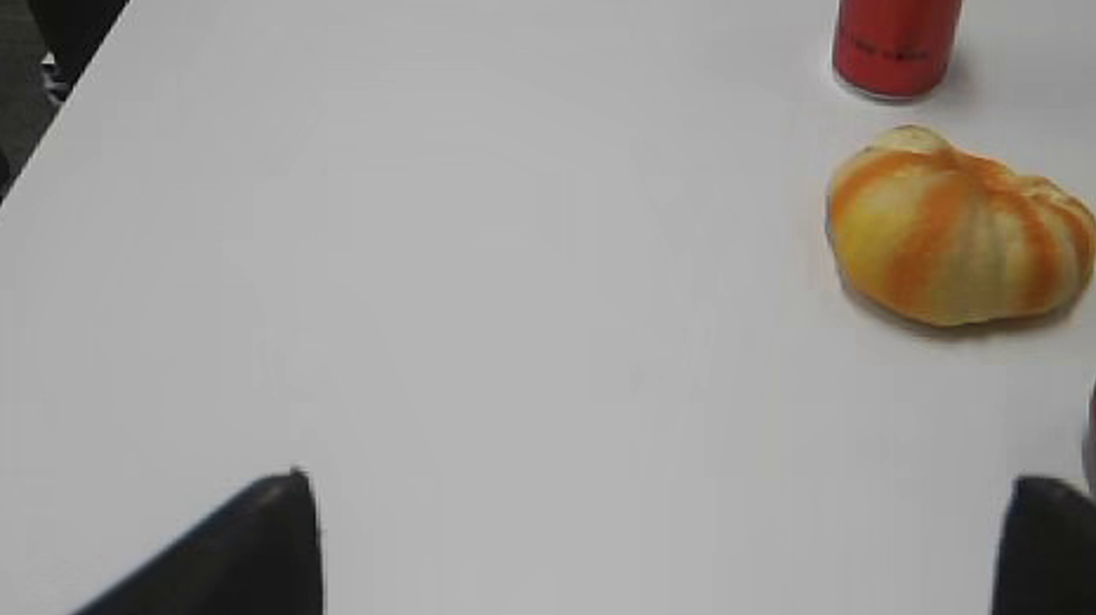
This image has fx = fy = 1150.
Query: From this photo, how wide is the croissant at x=946, y=236?
Result: 6.5 cm
Query: Length of the croissant at x=946, y=236?
Result: 9.8 cm
Query: Give me the depth of the croissant at x=946, y=236.
Result: 41.1 cm
